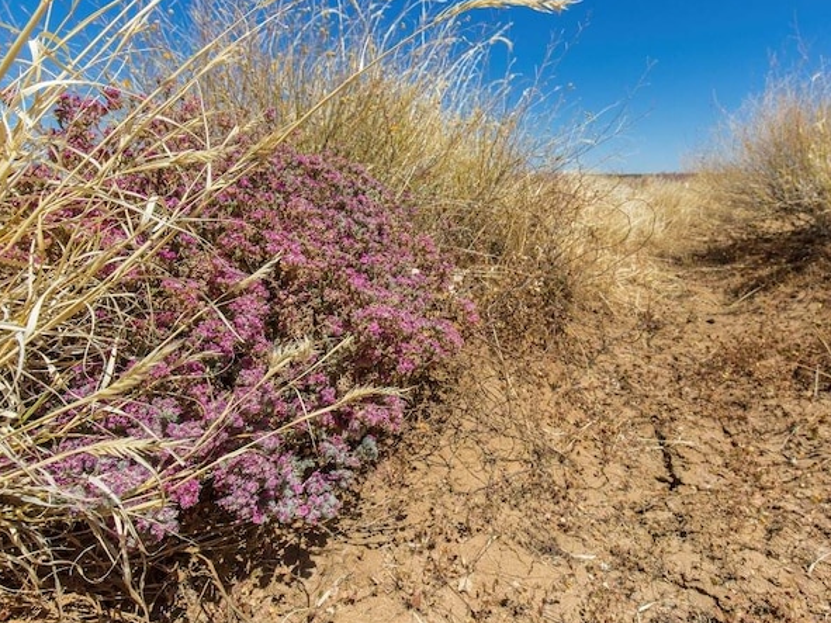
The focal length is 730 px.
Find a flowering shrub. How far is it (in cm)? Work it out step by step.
Pixel: (250, 326)
Edges: (183, 107), (310, 521)
Span in the image = √((310 - 183)² + (521 - 107)²) = 433 px
Actual span ≈ 60.0 cm
Distance from the camera = focal length × actual span / span in the image = 730 × 60.0 / 433 = 101.2 cm
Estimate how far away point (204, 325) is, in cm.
95.7
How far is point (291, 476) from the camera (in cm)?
92.0
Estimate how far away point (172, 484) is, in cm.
82.4
